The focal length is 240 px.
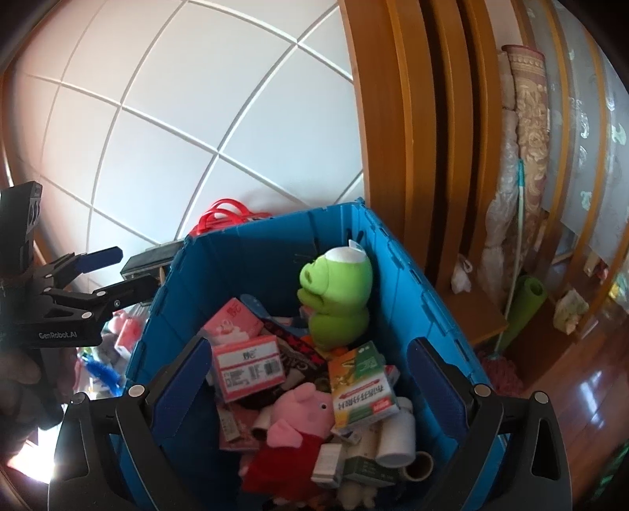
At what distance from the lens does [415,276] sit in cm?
30.0

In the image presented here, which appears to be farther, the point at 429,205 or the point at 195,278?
the point at 429,205

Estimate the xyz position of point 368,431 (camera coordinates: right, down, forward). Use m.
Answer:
(0.082, 0.231, 0.285)

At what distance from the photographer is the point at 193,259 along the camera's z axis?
1.575 feet

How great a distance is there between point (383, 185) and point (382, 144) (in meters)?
0.126

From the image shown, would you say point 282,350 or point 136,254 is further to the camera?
point 136,254

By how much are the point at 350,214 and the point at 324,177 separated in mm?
285

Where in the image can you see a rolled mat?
[522,306]

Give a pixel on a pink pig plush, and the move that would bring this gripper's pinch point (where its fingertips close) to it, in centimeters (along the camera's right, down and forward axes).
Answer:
(298,416), offset (-1.8, 17.0, 16.8)

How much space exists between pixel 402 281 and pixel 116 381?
75.0 centimetres

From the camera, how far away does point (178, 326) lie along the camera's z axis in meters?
0.364

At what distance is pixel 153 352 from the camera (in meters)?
0.281

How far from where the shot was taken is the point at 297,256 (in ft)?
1.875

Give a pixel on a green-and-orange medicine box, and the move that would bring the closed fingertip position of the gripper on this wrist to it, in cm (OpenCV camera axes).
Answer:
(361, 385), offset (7.3, 13.3, 19.3)

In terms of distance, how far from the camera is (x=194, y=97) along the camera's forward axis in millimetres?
535

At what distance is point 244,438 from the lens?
325 mm

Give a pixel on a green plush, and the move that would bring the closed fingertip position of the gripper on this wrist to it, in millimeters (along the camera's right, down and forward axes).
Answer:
(334,302), offset (40, 21, 293)

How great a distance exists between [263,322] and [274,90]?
25.08 inches

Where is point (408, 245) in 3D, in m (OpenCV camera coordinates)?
(0.326, -0.080, 0.762)

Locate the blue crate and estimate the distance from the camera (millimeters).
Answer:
(428, 315), 260 millimeters

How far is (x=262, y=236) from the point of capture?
0.537 meters

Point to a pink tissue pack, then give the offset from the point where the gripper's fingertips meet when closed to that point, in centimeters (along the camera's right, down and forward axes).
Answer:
(247, 366), offset (-9.8, 11.3, 21.5)

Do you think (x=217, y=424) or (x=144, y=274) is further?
(x=144, y=274)
